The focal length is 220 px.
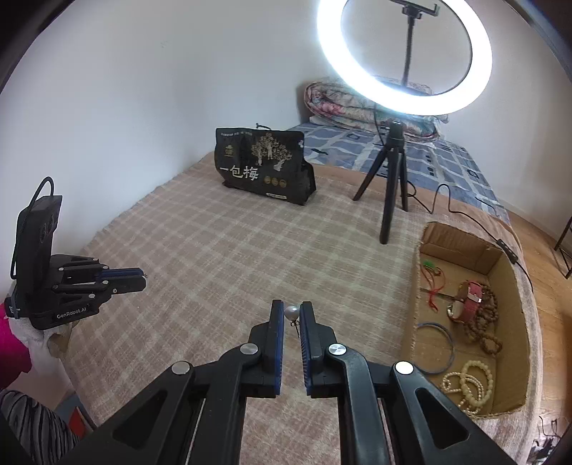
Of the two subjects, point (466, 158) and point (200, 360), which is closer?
point (200, 360)

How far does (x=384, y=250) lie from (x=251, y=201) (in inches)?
11.14

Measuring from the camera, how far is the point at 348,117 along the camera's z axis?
966 millimetres

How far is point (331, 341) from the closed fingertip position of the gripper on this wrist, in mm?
48

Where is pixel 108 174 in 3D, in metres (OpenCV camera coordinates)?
(-0.459, -0.190, 0.399)

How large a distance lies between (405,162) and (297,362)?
14.11 inches

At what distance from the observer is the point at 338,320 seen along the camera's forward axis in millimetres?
249

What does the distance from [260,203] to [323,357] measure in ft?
1.319

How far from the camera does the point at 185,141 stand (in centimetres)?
57.7

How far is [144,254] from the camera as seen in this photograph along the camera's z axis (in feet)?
1.147

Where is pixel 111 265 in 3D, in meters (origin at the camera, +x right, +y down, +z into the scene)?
(-0.352, 0.034, 0.333)

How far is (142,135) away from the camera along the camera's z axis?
44.3 cm

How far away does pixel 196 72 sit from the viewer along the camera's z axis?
478mm

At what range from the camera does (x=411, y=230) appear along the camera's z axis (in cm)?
36.6

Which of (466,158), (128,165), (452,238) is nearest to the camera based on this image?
(452,238)

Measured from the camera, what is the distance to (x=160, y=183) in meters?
0.561

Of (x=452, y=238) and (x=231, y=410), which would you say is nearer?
(x=231, y=410)

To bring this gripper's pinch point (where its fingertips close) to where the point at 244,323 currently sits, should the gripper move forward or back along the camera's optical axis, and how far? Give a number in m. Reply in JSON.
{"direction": "forward", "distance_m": 0.124}

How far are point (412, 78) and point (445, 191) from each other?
1.085 m

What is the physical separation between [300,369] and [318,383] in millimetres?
165

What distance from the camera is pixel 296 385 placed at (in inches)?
7.68

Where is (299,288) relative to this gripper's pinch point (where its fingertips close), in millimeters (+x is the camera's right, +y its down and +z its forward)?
(15, 16, 159)

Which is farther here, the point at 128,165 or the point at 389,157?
the point at 128,165

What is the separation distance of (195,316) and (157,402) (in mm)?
230

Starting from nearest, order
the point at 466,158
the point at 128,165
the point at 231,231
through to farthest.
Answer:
the point at 231,231, the point at 128,165, the point at 466,158

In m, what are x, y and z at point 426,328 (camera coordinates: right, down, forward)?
(0.172, 0.100, 0.220)

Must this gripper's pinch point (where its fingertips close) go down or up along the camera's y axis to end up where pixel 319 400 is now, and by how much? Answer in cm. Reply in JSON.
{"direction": "down", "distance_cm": 11.7}
